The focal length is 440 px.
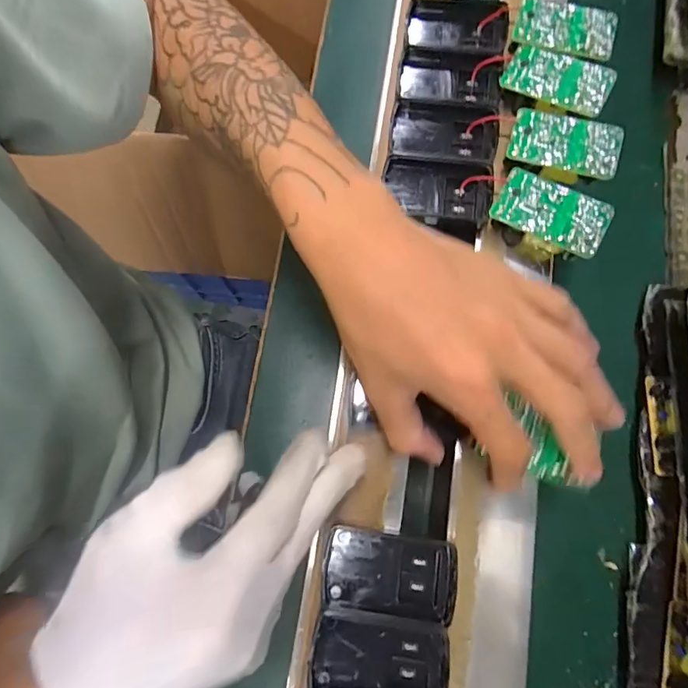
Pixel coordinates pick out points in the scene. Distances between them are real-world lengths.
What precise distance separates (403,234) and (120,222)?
0.411m

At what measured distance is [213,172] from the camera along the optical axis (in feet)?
1.452

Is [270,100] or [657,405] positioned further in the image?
[657,405]

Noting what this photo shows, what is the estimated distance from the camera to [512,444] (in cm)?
19.2

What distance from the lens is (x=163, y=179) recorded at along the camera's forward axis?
449 millimetres

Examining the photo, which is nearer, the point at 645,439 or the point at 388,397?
the point at 388,397

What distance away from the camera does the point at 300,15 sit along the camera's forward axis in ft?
2.424

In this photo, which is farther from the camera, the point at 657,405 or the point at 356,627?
the point at 657,405

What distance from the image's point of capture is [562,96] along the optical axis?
28.0 centimetres

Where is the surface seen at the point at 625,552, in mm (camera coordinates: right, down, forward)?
(184, 136, 283)

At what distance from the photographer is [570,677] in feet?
0.889

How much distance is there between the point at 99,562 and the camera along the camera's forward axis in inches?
6.70

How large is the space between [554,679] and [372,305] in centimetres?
27.0

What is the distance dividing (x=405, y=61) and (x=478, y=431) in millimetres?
266

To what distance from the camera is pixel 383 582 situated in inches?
9.35

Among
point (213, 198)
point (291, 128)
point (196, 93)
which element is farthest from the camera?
point (213, 198)

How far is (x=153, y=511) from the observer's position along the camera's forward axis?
0.595 ft

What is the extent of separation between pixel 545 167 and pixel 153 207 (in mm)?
393

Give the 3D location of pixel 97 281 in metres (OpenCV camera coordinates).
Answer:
(-0.200, -0.050, 0.357)

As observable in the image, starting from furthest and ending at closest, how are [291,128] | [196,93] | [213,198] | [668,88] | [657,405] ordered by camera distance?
[213,198] → [668,88] → [657,405] → [196,93] → [291,128]

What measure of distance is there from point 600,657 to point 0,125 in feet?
1.457

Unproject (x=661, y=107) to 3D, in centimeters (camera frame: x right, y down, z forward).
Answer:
(25.7, -19.1, 35.9)

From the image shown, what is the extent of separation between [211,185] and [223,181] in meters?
0.014
